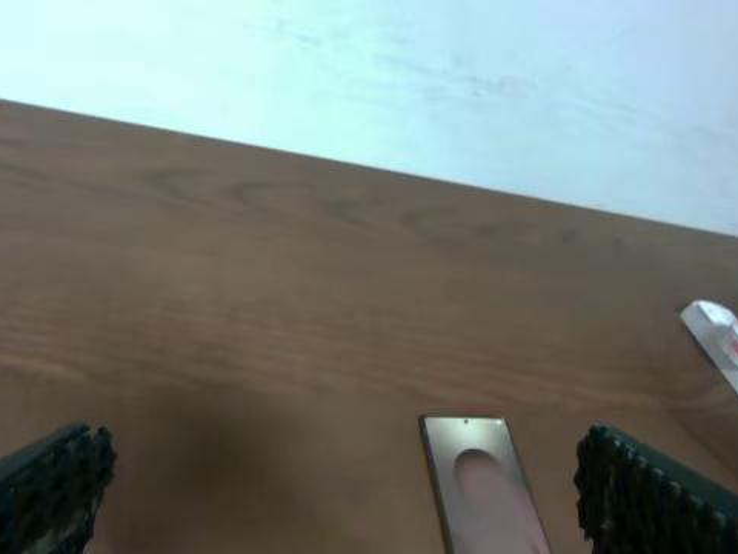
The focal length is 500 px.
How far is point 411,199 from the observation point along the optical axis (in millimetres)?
650

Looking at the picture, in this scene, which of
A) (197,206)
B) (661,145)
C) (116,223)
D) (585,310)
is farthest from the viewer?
(661,145)

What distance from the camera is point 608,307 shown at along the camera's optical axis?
616mm

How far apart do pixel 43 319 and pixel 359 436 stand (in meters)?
0.259

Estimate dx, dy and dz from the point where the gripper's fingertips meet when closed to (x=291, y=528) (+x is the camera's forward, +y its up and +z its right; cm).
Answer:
(22.8, -13.1, -4.5)

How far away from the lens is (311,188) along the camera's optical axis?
1.965 ft

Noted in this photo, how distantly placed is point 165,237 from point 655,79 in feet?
2.034

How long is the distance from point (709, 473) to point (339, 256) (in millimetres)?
406

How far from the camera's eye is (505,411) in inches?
17.69

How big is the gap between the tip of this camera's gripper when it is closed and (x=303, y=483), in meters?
0.277

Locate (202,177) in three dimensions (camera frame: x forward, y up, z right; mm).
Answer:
(550, 111, -187)

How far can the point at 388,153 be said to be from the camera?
662mm

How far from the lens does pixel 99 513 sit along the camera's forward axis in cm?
29.3

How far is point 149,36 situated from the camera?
520 mm

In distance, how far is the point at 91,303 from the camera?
0.393 meters

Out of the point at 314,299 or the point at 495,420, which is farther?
the point at 314,299

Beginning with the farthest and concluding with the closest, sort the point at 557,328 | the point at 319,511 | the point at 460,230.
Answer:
the point at 460,230 > the point at 557,328 > the point at 319,511

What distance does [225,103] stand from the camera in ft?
1.915

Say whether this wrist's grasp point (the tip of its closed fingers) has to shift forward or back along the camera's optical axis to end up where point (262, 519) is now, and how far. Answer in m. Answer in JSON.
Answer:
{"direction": "forward", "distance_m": 0.226}

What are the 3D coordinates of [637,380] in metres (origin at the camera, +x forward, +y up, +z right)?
(0.534, -0.109, 0.281)

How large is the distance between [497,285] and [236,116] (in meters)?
0.369

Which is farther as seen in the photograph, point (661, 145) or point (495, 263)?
point (661, 145)

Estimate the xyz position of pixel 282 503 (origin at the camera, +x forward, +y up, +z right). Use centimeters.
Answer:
(33.2, -15.2, -5.9)

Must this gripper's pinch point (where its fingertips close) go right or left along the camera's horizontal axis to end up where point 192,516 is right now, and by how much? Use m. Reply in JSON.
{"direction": "left", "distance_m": 0.106}

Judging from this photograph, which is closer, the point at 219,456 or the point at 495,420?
the point at 219,456

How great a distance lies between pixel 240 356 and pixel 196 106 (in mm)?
335

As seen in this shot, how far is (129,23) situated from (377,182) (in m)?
0.332
